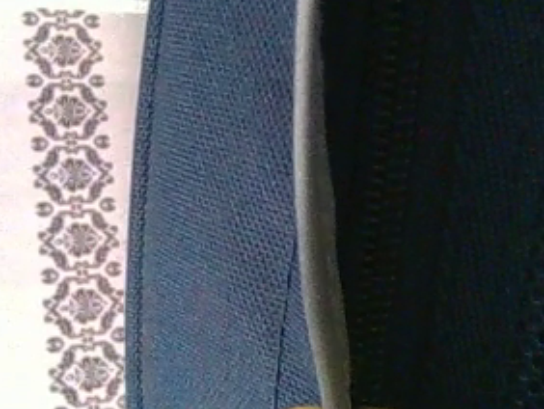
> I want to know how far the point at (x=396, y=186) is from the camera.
92mm.
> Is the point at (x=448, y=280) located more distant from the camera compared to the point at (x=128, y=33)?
No.
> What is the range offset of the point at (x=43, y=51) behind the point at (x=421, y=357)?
621mm.
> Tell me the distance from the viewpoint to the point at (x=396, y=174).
92mm.
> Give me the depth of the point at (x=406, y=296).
93mm.
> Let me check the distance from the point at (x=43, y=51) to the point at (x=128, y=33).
82mm.
